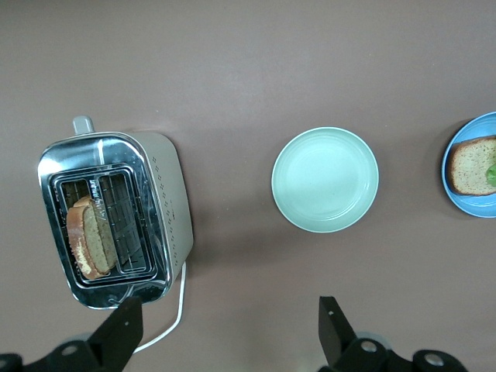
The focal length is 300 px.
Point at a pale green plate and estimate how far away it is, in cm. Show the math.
Position in the image: (325, 180)
Opposite edges: (271, 180), (378, 180)
Span in pixels = 378 - 271 = 107 px
Physical span ~ 20.0 cm
Distance = focal length * physical span / span in pixels = 300 * 20.0 / 107 = 56.1 cm
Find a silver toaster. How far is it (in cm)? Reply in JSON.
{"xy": [167, 194], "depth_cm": 45.4}
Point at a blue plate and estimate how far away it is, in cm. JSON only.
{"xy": [466, 203], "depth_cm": 57.3}
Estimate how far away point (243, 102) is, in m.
0.55
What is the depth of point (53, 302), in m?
0.63
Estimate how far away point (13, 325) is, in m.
0.64
